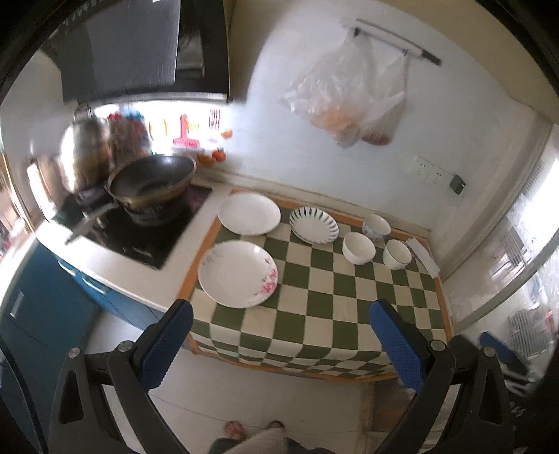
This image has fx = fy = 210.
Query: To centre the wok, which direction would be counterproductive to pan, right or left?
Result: right
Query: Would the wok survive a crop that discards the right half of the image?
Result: yes
